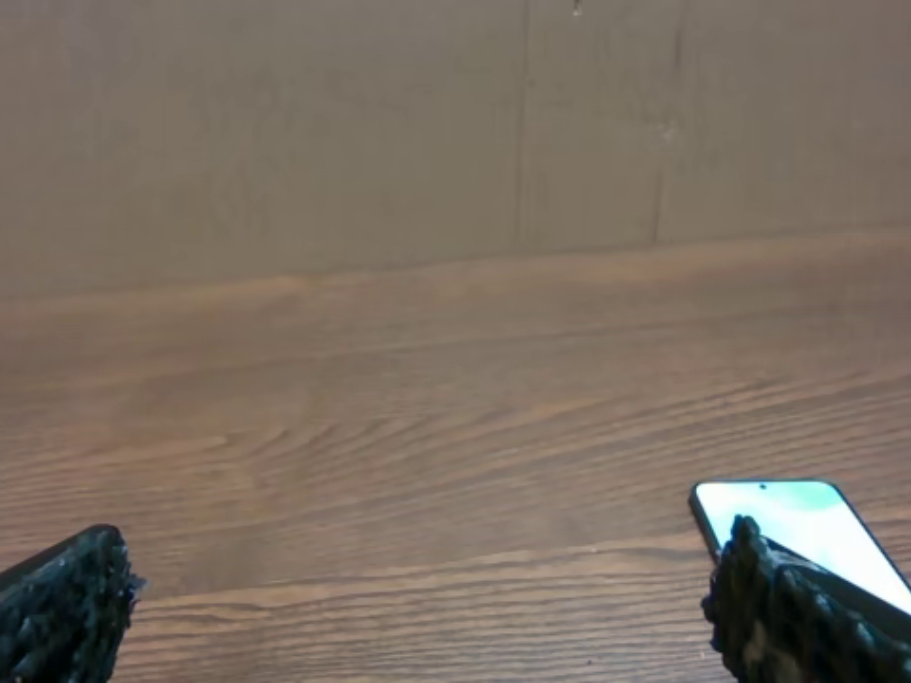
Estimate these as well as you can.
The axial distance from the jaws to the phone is 0.17 metres.
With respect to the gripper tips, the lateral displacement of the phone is 0.19 metres right.
